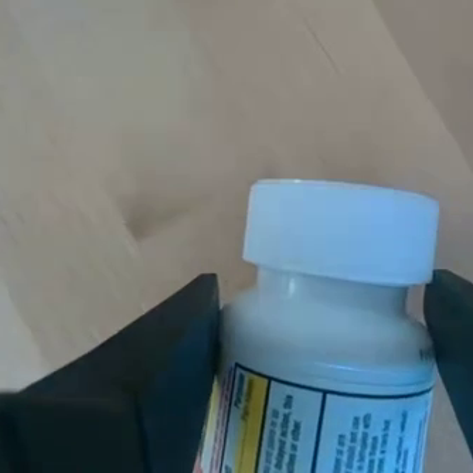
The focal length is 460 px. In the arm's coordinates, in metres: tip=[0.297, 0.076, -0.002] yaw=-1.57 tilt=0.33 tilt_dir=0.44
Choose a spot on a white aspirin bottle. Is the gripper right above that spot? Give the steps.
White aspirin bottle: at (330, 319)
Going straight down, the gripper lands at: (323, 296)
Gap right in the image: about 0.003 m
Gap up in the image: about 0.002 m
Image right, in the arm's axes = (cos(yaw), sin(yaw)) = (cos(-1.57), sin(-1.57)) = (0.001, -1.000)
Image up, in the arm's axes = (-sin(yaw), cos(yaw)) = (1.000, 0.001)
Move = gap right * image right + gap up * image up = 0.003 * (0.001, -1.000) + 0.002 * (1.000, 0.001) = (0.002, -0.003) m
Target = tip + move = (0.297, 0.076) + (0.002, -0.003) = (0.299, 0.073) m
Length of the move = sqrt(0.002^2 + (-0.003)^2) = 0.004 m
Lined up (within 0.02 m)? 0.004 < 0.02, so yes
